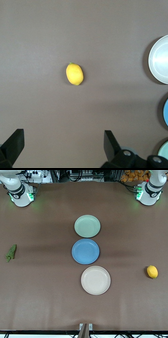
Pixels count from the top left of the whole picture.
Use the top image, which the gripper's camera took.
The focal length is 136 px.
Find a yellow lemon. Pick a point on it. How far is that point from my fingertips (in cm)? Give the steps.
Where the fingertips would meet: pixel (64, 136), depth ~ 16.4 cm
Yellow lemon: pixel (75, 74), depth ~ 50.7 cm
Forward = object depth - fingertip depth = 50.7 - 16.4 = 34.3 cm
Right of the fingertips ~ 1.9 cm
Down from the fingertips ~ -10.4 cm
Straight-line distance = sqrt(forward**2 + right**2 + down**2) = sqrt(34.3**2 + 1.9**2 + (-10.4)**2) = 35.9 cm
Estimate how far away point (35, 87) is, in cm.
58.0
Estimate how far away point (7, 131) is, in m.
0.605
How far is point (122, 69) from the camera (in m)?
0.559
